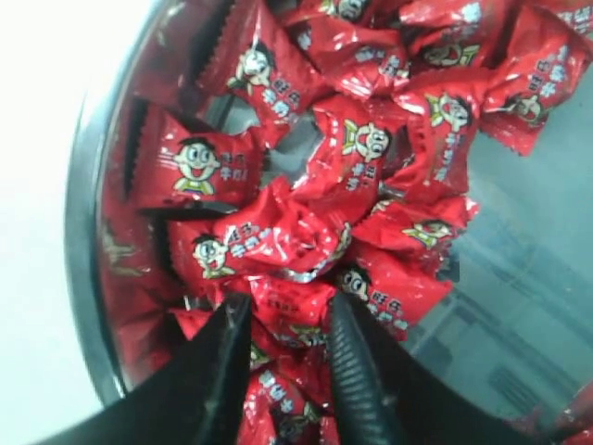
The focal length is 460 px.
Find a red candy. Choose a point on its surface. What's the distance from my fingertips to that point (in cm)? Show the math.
Where the fingertips would meet: at (292, 325), depth ≈ 12.0 cm
Red candy: at (548, 59), depth ≈ 12.4 cm
Forward = object depth - fingertip depth = 12.4 - 12.0 = 0.4 cm
Right of the fingertips ≈ 6.9 cm
Down from the fingertips ≈ -7.1 cm
Distance = √(forward² + right² + down²) = √(0.4² + 6.9² + (-7.1)²) = 9.9 cm
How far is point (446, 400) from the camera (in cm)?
7.1
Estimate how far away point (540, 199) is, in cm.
14.7
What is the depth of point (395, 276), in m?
0.134
